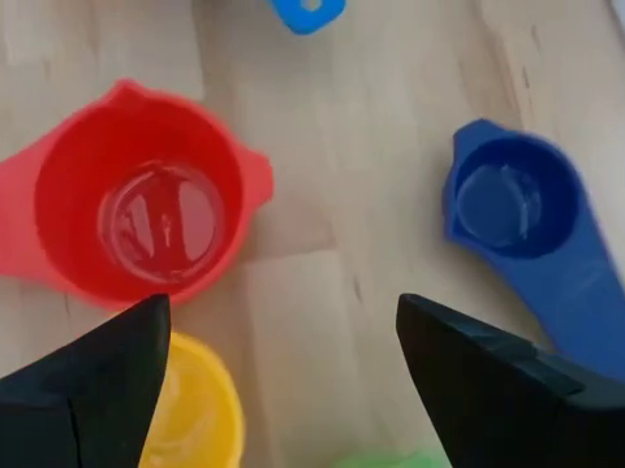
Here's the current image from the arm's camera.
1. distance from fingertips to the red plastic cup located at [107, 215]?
Roughly 107mm.
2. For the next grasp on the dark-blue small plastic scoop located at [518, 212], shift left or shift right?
Right.
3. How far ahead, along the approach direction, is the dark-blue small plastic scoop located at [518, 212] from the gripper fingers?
Roughly 75mm.
